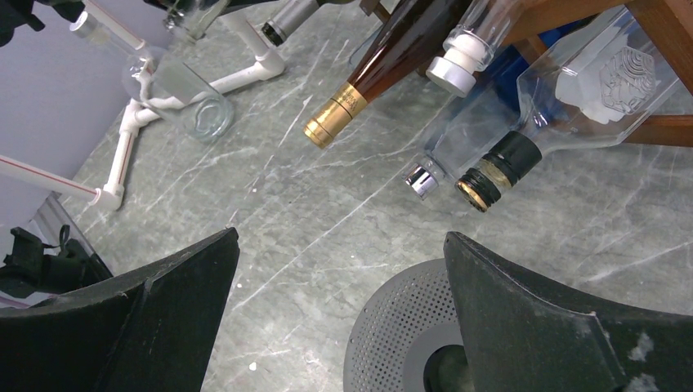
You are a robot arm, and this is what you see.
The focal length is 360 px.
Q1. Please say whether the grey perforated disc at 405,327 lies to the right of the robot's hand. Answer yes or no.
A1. Yes.

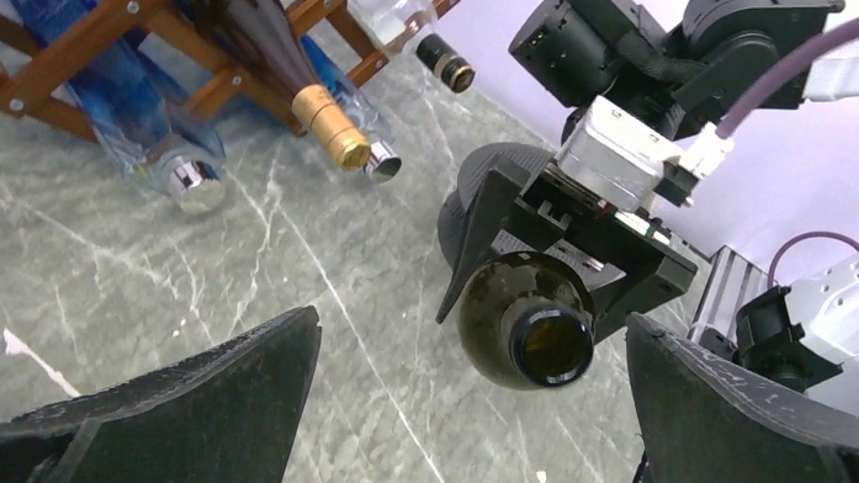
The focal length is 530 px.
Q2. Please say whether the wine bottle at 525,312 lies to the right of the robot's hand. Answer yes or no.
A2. Yes.

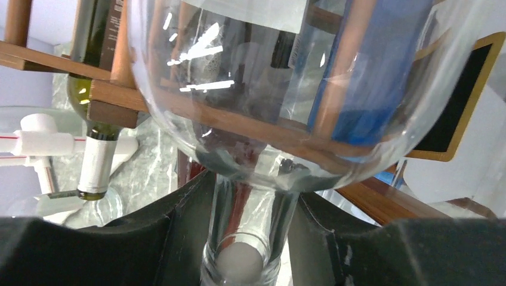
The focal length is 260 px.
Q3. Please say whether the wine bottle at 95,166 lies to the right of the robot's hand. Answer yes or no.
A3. No.

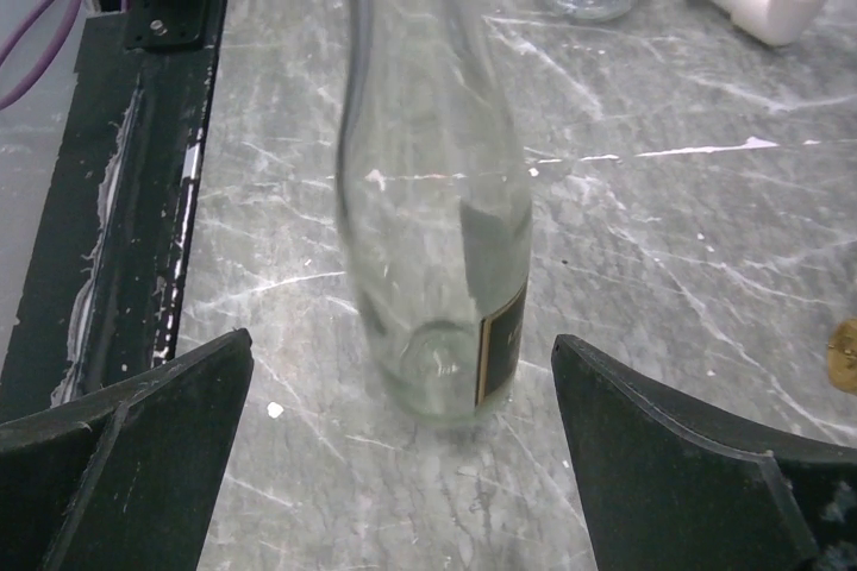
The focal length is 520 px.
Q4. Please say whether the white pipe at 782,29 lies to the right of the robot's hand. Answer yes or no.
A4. Yes.

